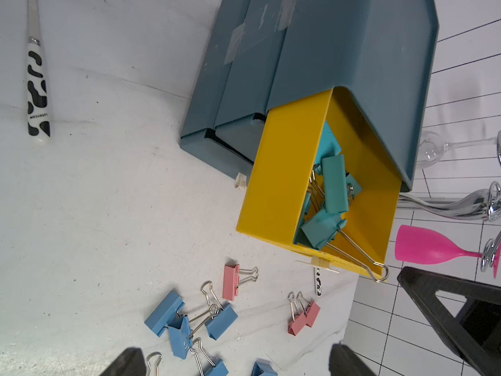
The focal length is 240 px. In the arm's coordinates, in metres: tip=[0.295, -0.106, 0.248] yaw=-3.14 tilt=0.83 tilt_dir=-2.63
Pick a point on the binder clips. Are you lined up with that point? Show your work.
Binder clips: at (335, 187)
Where the gripper would land if lowered straight down: (80, 251)
Gap right in the picture ≈ 0.151 m
Gap up in the picture ≈ 0.063 m
Picture right, in the arm's axes = (cos(yaw), sin(yaw)) = (cos(-3.14), sin(-3.14)) = (-1.000, -0.002)
Picture up, in the arm's axes = (-sin(yaw), cos(yaw)) = (0.002, -1.000)
Move = gap right × picture right + gap up × picture up = 0.151 × (-1.000, -0.002) + 0.063 × (0.002, -1.000) = (-0.151, -0.063) m
New position = tip + move = (0.295, -0.106) + (-0.151, -0.063) = (0.144, -0.169) m
Distance to move = √((-0.151)² + (-0.063)²) = 0.164 m
Lined up (within 0.02 m)? 0.164 ≥ 0.02, so no
